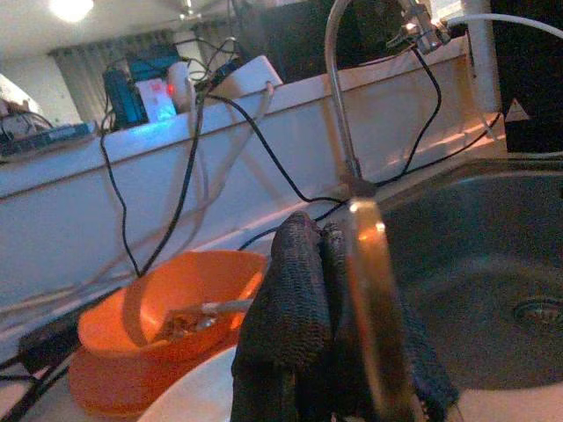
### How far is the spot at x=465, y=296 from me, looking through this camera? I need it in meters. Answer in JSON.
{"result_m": 0.594}

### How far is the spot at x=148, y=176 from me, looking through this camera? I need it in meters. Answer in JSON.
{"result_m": 0.489}

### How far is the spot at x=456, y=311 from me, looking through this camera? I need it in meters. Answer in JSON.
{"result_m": 0.569}

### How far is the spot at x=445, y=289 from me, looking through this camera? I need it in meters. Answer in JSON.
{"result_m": 0.618}

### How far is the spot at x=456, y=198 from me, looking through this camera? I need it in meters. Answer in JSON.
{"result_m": 0.624}

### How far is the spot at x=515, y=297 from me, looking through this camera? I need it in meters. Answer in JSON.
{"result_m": 0.565}

